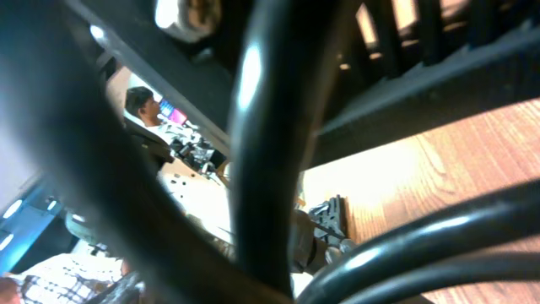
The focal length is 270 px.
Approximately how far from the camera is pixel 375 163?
0.587 metres

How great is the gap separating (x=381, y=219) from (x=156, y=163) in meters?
0.392

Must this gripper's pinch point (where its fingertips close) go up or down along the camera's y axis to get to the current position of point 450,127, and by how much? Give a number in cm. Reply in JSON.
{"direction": "up", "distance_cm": 7.6}

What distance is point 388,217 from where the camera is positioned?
484mm

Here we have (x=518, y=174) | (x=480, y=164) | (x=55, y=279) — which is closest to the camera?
(x=518, y=174)

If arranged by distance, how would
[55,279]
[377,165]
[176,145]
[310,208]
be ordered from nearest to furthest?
[377,165] → [310,208] → [55,279] → [176,145]

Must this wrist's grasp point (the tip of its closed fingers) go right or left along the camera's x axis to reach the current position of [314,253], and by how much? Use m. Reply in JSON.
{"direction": "right", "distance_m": 0.076}

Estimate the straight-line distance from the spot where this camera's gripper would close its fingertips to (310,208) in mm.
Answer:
582

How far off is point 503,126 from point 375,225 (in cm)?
25.2

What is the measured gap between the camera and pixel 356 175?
0.615m

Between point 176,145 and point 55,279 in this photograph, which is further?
point 176,145

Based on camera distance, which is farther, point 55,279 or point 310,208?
point 55,279

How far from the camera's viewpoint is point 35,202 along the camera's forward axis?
2.431 meters

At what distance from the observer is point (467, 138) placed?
451 mm

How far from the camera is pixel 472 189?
0.396m

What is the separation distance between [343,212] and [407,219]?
0.143 meters

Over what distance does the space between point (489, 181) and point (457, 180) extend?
43 millimetres

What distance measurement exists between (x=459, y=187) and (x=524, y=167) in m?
0.079

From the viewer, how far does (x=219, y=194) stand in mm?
402

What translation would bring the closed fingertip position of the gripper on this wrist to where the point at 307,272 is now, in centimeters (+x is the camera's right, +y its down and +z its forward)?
(6.5, 16.2, 34.8)

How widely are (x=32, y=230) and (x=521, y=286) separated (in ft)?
10.180

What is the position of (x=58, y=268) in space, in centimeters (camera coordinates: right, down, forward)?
(-69.8, 39.5, 90.6)

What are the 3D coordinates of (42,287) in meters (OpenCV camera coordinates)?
(-0.696, 0.423, 0.842)

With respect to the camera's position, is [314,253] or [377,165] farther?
[377,165]

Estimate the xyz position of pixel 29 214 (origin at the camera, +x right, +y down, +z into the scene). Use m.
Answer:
(-2.081, 0.553, 2.369)

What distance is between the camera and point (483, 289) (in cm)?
32.2

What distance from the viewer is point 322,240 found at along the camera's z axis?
0.488 meters
